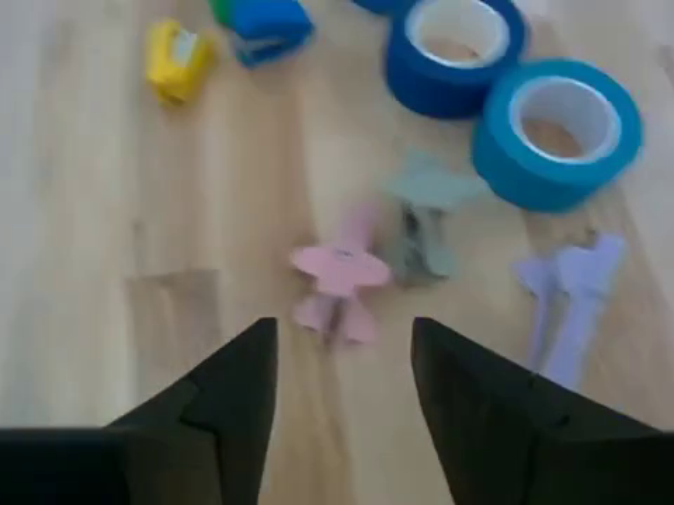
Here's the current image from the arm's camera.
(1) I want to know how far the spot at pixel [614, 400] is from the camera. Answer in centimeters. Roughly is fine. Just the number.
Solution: 18
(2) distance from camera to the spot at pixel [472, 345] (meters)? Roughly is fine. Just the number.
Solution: 0.09
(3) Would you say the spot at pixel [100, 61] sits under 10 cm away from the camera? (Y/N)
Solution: N
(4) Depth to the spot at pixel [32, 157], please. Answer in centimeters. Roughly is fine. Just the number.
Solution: 21
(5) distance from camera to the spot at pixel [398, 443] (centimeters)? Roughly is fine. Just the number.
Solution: 17
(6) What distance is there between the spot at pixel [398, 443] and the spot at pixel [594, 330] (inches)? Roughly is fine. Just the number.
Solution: 4
